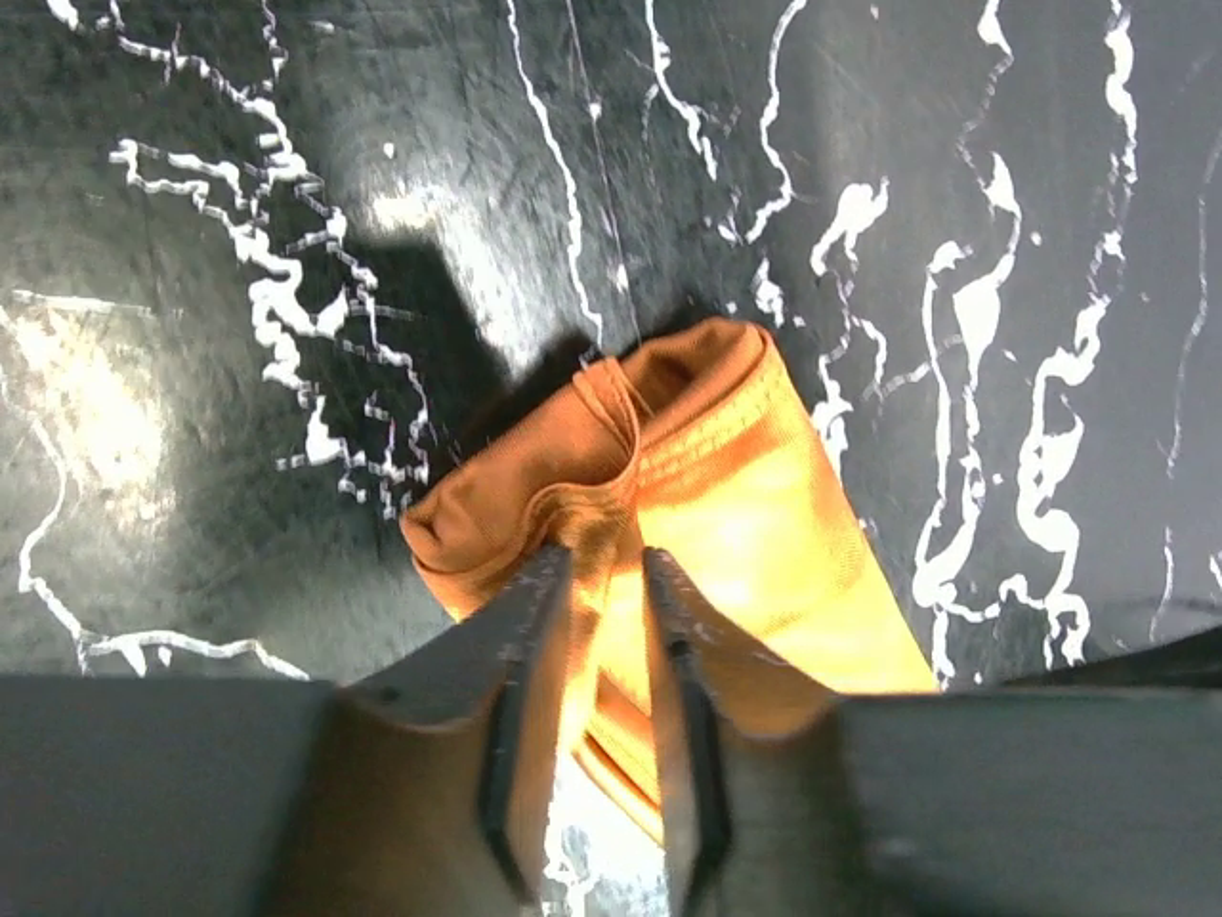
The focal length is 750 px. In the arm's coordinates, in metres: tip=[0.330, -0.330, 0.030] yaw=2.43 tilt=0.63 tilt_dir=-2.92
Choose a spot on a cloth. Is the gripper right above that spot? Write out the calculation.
Cloth: pixel (680, 447)
Where the gripper would land: (604, 562)
Error right in the picture ≈ 0.013 m
Error up in the picture ≈ 0.025 m
Picture right, in the arm's axes = (cos(yaw), sin(yaw)) = (cos(2.43), sin(2.43)) = (-0.757, 0.653)
Picture up, in the arm's axes = (-sin(yaw), cos(yaw)) = (-0.653, -0.757)
Move = error right · picture right + error up · picture up = 0.013 · (-0.757, 0.653) + 0.025 · (-0.653, -0.757) = (-0.026, -0.010) m
New position = tip + move = (0.330, -0.330) + (-0.026, -0.010) = (0.304, -0.340) m
Distance to move = √((-0.026)² + (-0.010)²) = 0.028 m
Lined up (within 0.02 m)? 0.028 ≥ 0.02, so no
